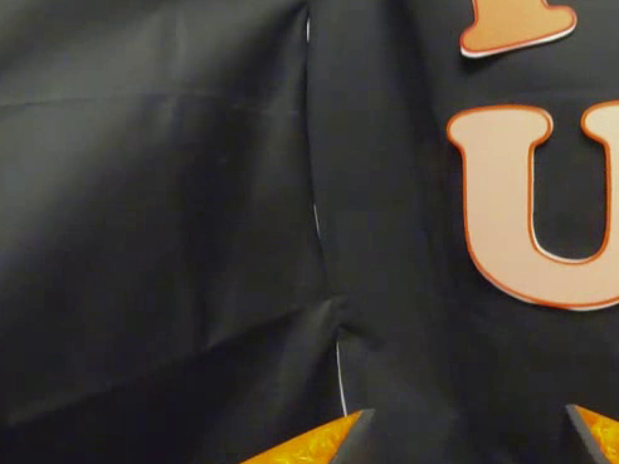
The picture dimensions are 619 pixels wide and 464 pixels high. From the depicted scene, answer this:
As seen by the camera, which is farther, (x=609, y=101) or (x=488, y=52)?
(x=488, y=52)

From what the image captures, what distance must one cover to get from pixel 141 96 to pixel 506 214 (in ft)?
1.86

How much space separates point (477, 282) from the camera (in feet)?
1.92

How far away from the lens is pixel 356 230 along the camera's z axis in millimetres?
743

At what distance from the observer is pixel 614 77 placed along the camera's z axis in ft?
1.21

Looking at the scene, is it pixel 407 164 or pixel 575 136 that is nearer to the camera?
pixel 575 136

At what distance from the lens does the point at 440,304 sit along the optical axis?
26.04 inches

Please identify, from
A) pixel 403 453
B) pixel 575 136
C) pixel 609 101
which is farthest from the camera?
pixel 403 453

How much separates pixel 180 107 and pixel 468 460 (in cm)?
90.1

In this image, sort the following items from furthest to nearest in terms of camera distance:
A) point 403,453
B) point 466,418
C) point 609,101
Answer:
point 403,453 > point 466,418 > point 609,101

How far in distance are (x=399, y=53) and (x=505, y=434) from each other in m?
0.82

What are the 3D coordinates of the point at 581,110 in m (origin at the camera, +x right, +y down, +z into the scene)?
(0.338, -0.192, 0.413)

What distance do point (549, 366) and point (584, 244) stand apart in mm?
223

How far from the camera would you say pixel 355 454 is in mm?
115

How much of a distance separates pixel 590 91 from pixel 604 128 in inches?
2.55

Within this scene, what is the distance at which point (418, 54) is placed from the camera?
63.3 cm

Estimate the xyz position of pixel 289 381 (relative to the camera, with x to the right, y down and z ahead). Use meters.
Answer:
(-0.053, 0.301, 0.692)

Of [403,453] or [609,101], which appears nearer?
[609,101]

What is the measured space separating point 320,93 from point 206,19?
0.29 meters

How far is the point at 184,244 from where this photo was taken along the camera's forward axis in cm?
56.7

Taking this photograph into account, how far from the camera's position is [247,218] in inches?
25.90

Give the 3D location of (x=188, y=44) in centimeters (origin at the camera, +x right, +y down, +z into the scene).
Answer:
(-22.6, -32.7, 56.8)

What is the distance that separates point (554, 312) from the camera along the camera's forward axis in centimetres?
47.6
